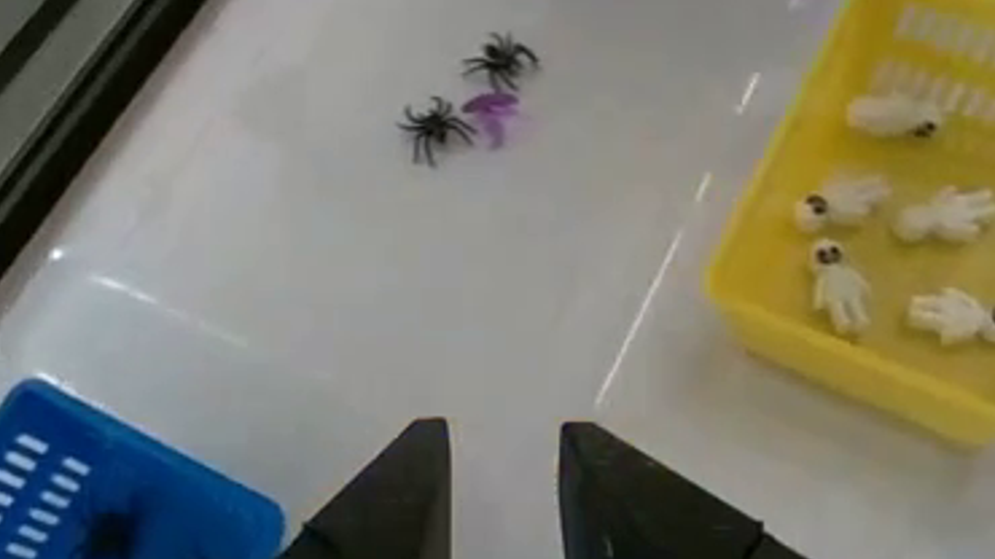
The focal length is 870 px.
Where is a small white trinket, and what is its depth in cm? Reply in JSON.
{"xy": [845, 200], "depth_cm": 32.2}
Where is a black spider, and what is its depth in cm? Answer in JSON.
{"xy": [506, 57], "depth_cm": 39.1}
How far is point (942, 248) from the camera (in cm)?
31.5
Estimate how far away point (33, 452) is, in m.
0.307
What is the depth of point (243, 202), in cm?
38.5
